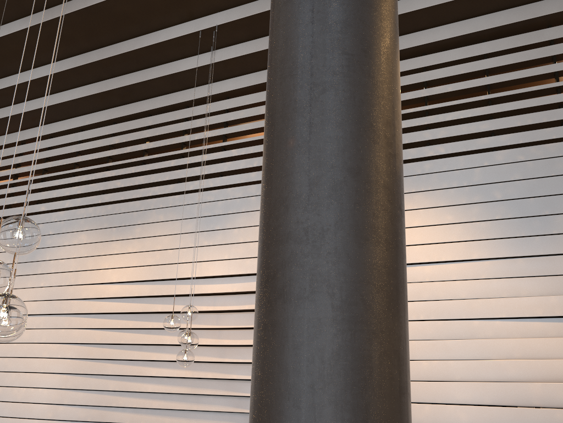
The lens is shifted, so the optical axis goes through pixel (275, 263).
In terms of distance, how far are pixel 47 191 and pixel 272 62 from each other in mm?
6294

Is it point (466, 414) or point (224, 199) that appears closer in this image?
point (466, 414)

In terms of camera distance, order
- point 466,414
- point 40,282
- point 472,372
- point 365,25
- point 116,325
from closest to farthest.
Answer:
point 365,25
point 466,414
point 472,372
point 116,325
point 40,282

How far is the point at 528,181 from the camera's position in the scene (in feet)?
14.3

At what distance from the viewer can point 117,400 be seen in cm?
572

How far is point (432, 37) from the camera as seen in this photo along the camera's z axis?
5.03m

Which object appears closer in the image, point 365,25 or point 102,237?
point 365,25

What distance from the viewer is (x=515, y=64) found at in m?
4.78

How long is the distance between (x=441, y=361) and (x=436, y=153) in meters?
2.01

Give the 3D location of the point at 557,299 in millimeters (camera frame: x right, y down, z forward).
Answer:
(2307, 294, 3975)

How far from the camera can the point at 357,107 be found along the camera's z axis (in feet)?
3.79

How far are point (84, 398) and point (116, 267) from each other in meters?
1.60

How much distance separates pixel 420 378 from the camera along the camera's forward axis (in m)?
4.16

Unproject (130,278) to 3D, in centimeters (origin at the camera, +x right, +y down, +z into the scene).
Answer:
(-173, 18, 578)

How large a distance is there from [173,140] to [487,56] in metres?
3.73

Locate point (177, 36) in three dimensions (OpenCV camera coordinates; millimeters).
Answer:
(-1133, -2624, 5602)

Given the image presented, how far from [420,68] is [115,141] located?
4.02 meters

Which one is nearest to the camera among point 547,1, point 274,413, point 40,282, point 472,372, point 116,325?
point 274,413

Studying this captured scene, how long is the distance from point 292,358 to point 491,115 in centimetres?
452

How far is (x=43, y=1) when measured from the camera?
18.5 feet

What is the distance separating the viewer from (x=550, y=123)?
4476 millimetres

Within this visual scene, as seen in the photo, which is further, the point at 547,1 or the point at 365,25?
the point at 547,1

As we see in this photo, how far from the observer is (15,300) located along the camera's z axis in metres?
1.87
